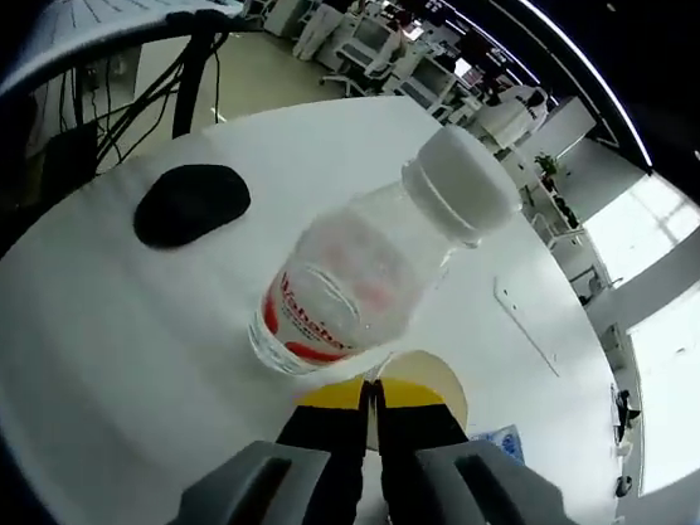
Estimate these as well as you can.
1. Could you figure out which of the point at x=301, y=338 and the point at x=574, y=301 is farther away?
the point at x=574, y=301
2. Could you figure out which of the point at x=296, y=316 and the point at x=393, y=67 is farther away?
the point at x=393, y=67
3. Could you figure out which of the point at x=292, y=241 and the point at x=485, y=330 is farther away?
the point at x=485, y=330
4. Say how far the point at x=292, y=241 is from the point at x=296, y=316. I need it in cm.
14.8 cm
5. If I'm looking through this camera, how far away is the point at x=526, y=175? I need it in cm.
241.5 cm
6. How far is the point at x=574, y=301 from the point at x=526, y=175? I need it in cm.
230.4 cm
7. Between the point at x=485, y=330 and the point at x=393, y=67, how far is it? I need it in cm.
275.4 cm
